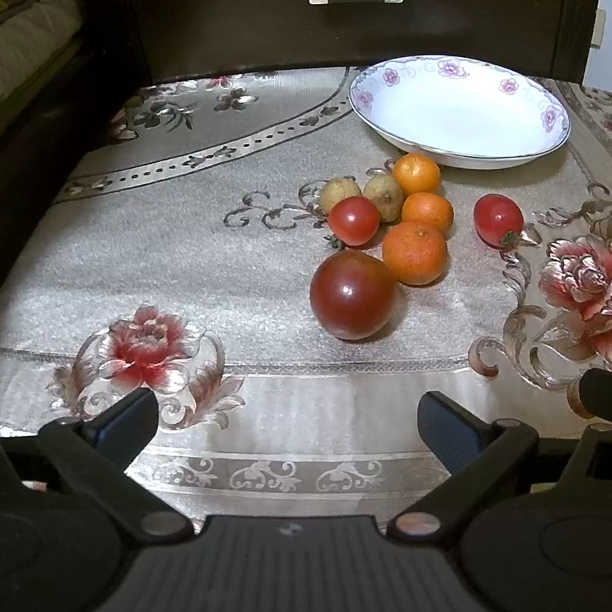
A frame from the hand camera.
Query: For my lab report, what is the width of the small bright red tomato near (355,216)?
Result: My estimate is 2.9 cm.
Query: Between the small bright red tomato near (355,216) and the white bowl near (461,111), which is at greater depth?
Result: The white bowl sits farther back.
